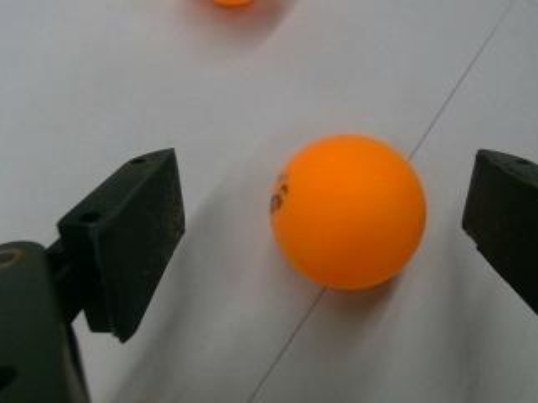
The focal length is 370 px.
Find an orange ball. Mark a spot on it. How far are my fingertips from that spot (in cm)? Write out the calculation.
Where the fingertips would meet: pixel (316, 185), depth: about 10.8 cm
Orange ball: pixel (348, 207), depth: about 7.8 cm
Forward = object depth - fingertip depth = 7.8 - 10.8 = -3.0 cm
Right of the fingertips: about 0.6 cm
Down from the fingertips: about 0.6 cm
Straight-line distance = sqrt(forward^2 + right^2 + down^2) = sqrt((-3.0)^2 + 0.6^2 + 0.6^2) = 3.1 cm
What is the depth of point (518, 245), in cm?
7.6
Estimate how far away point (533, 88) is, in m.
0.140
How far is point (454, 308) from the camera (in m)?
0.110
